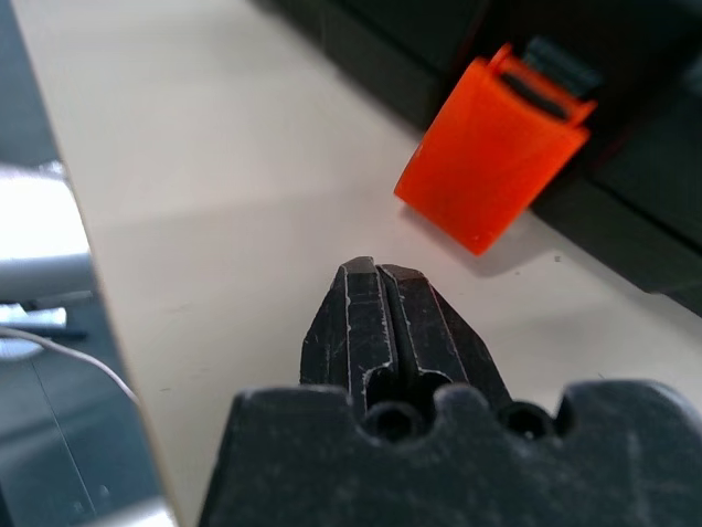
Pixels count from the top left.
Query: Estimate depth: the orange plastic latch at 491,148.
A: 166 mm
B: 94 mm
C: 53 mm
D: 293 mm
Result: B
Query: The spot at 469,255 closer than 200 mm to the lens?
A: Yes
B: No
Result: A
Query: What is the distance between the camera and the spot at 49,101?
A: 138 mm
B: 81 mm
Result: A
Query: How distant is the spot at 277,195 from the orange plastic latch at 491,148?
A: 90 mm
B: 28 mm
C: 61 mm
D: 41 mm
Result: C
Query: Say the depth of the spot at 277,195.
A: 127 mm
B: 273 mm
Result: A
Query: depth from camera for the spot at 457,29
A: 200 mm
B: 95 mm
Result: B
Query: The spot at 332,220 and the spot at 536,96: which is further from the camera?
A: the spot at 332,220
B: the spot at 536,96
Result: A
